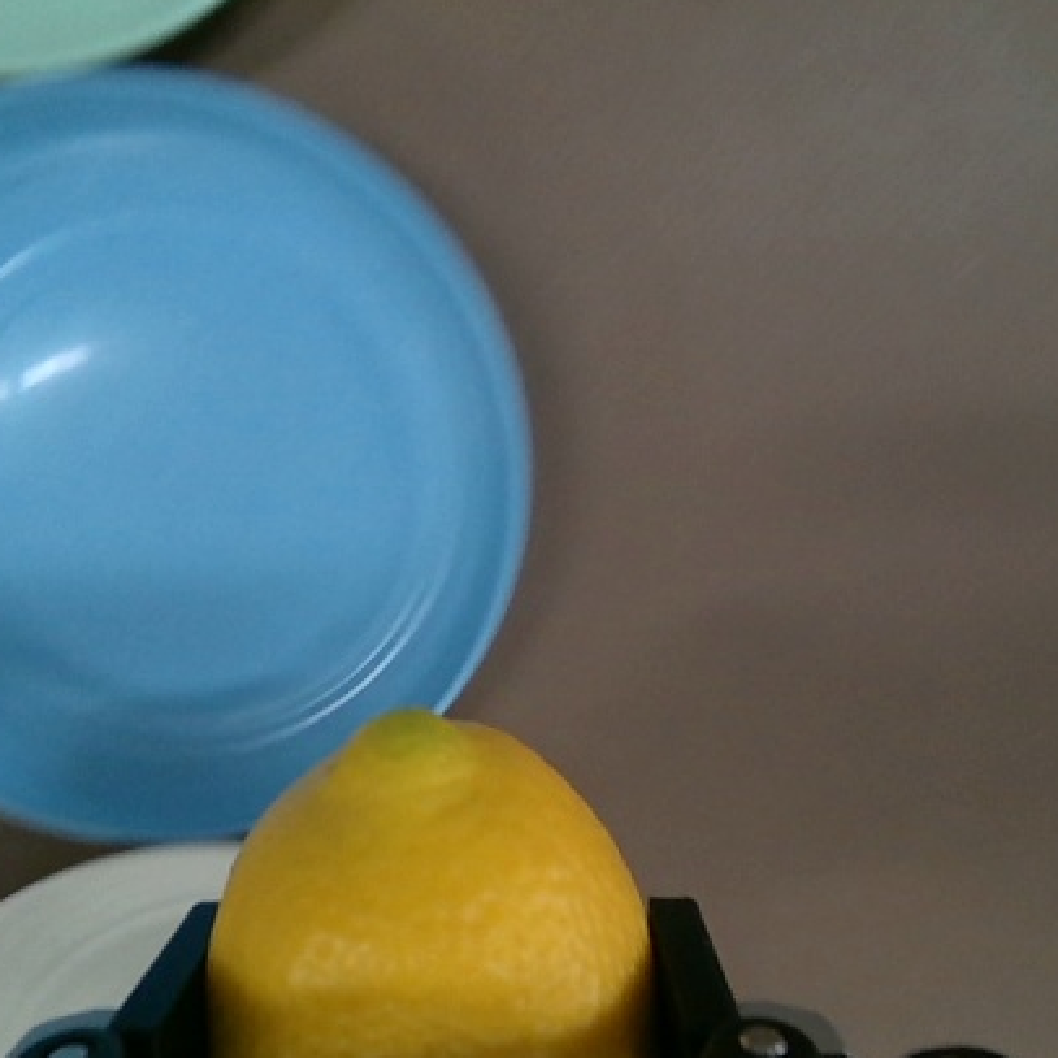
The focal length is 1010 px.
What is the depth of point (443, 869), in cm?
12.4
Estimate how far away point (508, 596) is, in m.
0.265
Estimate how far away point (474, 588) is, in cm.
26.7
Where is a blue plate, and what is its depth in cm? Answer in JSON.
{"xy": [136, 453], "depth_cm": 27.0}
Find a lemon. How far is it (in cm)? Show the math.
Location: (432, 939)
Edge pixels: (211, 951), (648, 951)
Size in pixels = 648 - 211 = 437 px
Real size: about 5.7 cm
Depth = focal length * real size / size in pixels = 1010 * 5.7 / 437 = 13.2 cm
